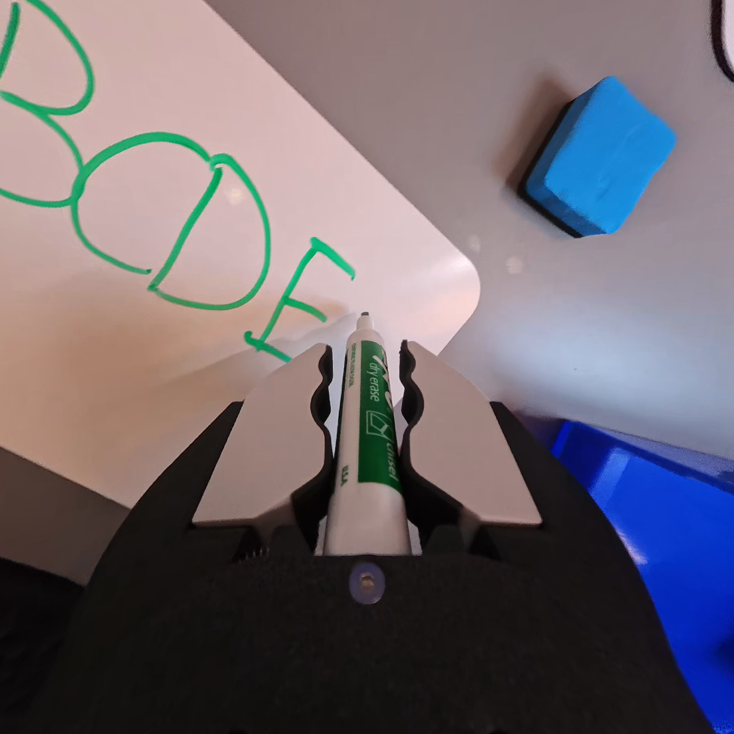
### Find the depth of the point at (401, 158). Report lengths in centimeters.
~15.2 cm

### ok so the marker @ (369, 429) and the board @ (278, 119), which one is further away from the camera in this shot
the board

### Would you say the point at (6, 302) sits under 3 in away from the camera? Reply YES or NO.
NO

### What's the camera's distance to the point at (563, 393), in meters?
~0.198 m

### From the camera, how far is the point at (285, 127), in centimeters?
~14.2 cm

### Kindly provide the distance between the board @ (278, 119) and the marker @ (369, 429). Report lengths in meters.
~0.148 m

